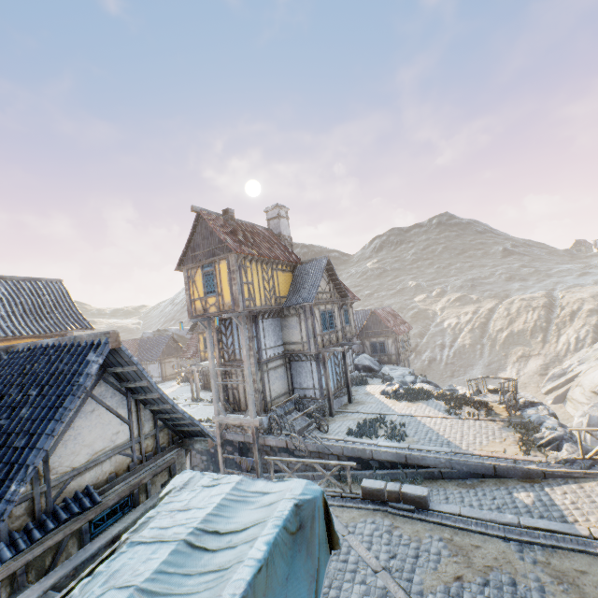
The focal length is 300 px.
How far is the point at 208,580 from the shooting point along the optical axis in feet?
12.9

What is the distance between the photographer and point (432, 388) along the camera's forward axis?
2064 centimetres

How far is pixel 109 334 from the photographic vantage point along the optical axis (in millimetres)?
5363

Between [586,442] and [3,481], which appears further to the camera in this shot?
[586,442]

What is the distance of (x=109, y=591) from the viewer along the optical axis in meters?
3.80

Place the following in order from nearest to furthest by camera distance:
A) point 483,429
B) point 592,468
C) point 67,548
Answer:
point 67,548
point 592,468
point 483,429

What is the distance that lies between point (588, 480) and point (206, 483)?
11825 millimetres

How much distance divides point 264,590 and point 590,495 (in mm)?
10686

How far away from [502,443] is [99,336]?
49.1 feet

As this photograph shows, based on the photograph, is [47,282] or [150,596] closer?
[150,596]

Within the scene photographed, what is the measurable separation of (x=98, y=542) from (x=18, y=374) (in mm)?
3319

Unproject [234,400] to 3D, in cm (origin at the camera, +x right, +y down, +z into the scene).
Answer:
(-397, 620, 1830)

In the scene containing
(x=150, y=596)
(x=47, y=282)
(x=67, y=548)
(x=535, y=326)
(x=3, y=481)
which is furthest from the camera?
(x=535, y=326)

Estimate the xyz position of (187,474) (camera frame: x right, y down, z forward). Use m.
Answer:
(-2.48, 3.90, 6.65)

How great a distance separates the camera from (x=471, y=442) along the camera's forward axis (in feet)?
42.2

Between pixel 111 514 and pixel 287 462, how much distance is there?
1163cm

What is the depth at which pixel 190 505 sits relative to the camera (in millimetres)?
5473

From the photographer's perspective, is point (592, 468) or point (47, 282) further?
point (47, 282)

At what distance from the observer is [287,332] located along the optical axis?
19.1m

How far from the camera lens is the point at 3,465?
4.24 metres

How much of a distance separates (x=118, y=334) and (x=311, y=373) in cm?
1449

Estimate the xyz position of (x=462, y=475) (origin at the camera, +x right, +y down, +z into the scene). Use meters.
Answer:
(6.27, 6.77, 11.50)

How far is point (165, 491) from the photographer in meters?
6.03
